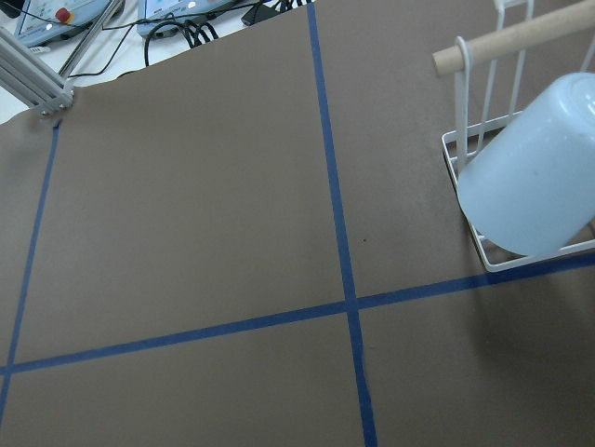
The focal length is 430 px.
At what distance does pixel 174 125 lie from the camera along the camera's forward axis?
0.55 metres

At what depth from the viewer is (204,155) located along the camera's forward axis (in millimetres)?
506

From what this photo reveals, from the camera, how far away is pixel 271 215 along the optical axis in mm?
438

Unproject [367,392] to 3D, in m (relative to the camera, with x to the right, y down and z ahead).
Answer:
(0.054, 0.134, 0.337)

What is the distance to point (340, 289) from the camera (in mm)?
380

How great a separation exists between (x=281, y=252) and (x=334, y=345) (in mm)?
104

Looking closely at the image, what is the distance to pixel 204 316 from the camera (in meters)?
0.42

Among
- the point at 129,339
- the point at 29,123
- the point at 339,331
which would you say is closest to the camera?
the point at 339,331

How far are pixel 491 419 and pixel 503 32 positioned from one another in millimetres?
252

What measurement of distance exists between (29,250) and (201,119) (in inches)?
10.84

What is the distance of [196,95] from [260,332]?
0.33 meters

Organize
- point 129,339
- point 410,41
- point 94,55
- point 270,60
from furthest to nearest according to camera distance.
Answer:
point 94,55
point 270,60
point 410,41
point 129,339

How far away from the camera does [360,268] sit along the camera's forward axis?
38.2 centimetres

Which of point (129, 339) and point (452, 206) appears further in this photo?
point (129, 339)

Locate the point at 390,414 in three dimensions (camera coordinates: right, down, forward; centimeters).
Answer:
(7.0, 14.6, 32.5)

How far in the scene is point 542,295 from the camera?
32.3cm

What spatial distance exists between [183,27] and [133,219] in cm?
34.9

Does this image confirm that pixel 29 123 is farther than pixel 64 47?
No

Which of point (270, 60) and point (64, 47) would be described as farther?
point (64, 47)

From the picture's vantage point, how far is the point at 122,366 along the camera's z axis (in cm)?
42.6

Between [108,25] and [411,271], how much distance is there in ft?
2.81

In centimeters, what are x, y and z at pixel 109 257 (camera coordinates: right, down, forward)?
(-21.7, 4.1, 49.3)

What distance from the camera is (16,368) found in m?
0.47
